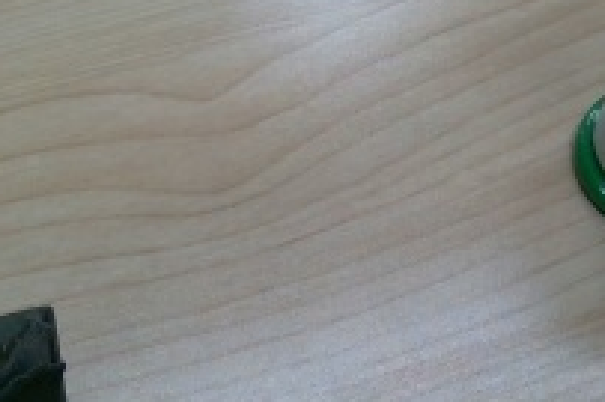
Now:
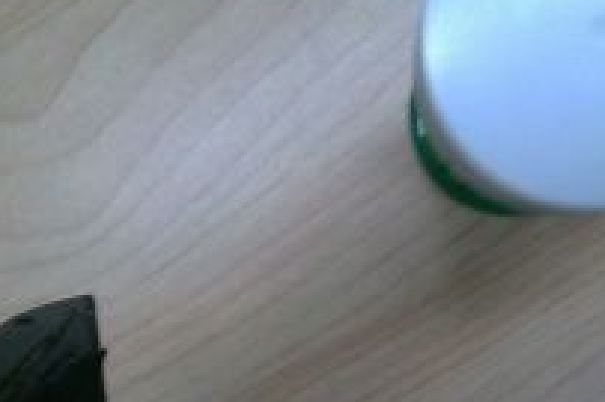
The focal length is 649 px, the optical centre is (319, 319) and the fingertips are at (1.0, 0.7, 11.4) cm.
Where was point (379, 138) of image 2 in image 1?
[545, 165]
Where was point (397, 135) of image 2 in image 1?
[562, 165]
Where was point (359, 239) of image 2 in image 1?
[513, 247]
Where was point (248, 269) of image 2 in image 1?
[389, 256]
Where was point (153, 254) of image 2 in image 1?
[288, 227]
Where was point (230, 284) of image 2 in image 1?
[367, 267]
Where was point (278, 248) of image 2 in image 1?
[425, 242]
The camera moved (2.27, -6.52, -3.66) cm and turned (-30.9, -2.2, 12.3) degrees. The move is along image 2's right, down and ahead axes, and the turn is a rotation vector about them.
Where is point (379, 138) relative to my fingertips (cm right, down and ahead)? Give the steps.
Match in image 1: (545, 165)
Lens distortion: small
Corrected for the turn = (545, 165) rotated by (30.9, 2.2, -12.3) degrees = (567, -397)
Parallax in y = -397 − 138 = -535 px
Pixels from centre = -397 − 319 = -716 px
Depth = (focal length × move down − pixels from centre × move ahead) ÷ parallax = (649 × (-6.52) − (-716) × (-3.66)) ÷ (-535) = (-4231.48 − 2620.56) ÷ (-535) = -6852.04 ÷ (-535) = 12.8 cm
Right of the camera = (x − centre x) × depth ÷ focal length = (379 − 319) × 12.8 ÷ 649 = 1.2 cm
Down from the camera = (y − centre y) × depth ÷ focal length = (138 − 319) × 12.8 ÷ 649 = -3.6 cm
From the fingertips = (right, down, depth) − fingertips = (1.2, -3.6, 12.8) − (1.0, 0.7, 11.4) = (0.2, -4.3, 1.4) cm
Would the fingertips close on that exact spot? no
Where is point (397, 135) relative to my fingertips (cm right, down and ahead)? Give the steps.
Match in image 1: (562, 165)
Lens distortion: small
Corrected for the turn = (562, 165) rotated by (30.9, 2.2, -12.3) degrees = (591, -404)
Parallax in y = -404 − 135 = -539 px
Pixels from centre = -404 − 319 = -723 px
Depth = (focal length × move down − pixels from centre × move ahead) ÷ parallax = (649 × (-6.52) − (-723) × (-3.66)) ÷ (-539) = (-4231.48 − 2646.18) ÷ (-539) = -6877.66 ÷ (-539) = 12.8 cm
Right of the camera = (x − centre x) × depth ÷ focal length = (397 − 319) × 12.8 ÷ 649 = 1.5 cm
Down from the camera = (y − centre y) × depth ÷ focal length = (135 − 319) × 12.8 ÷ 649 = -3.6 cm
From the fingertips = (right, down, depth) − fingertips = (1.5, -3.6, 12.8) − (1.0, 0.7, 11.4) = (0.5, -4.3, 1.4) cm
Would the fingertips close on that exact spot? no
